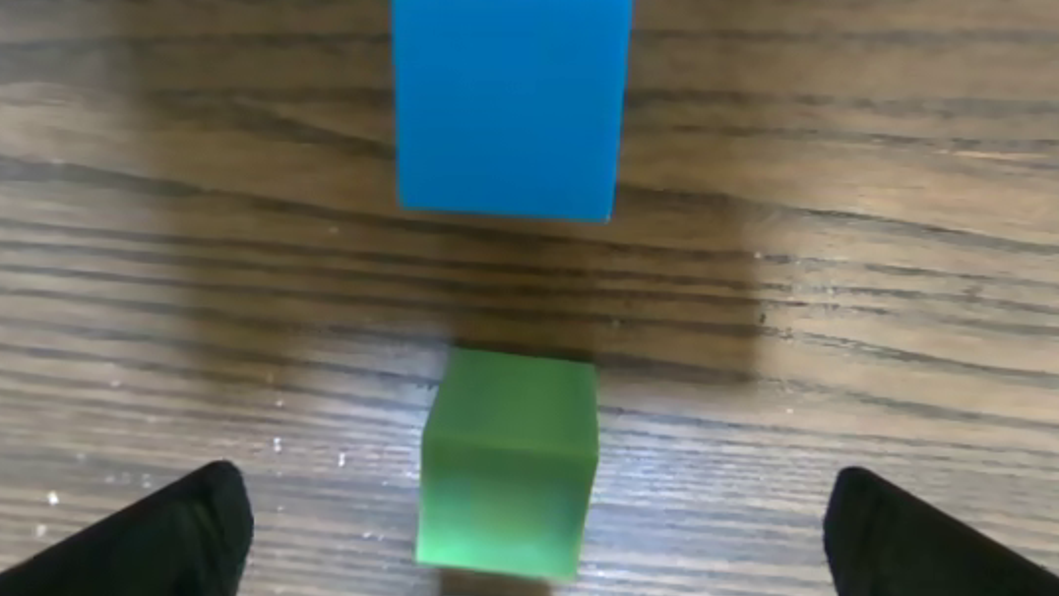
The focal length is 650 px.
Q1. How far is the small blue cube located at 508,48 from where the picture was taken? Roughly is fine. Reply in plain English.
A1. About 7 cm from the camera.

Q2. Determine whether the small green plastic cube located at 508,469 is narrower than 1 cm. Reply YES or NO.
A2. NO

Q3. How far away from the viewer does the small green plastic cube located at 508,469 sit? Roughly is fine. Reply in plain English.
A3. Roughly 9 cm from the viewpoint.

